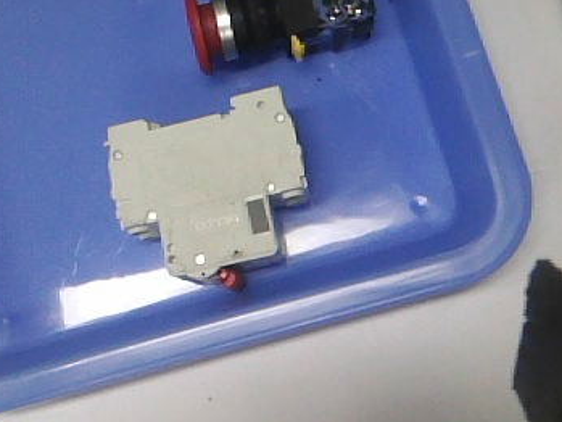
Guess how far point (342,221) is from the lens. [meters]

approx. 0.337 m

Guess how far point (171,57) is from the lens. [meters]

approx. 0.356 m

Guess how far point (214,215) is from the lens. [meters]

approx. 0.306 m

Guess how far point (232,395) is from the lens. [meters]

approx. 0.333 m

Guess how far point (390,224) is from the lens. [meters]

approx. 0.335 m

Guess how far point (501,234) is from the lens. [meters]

approx. 0.303 m

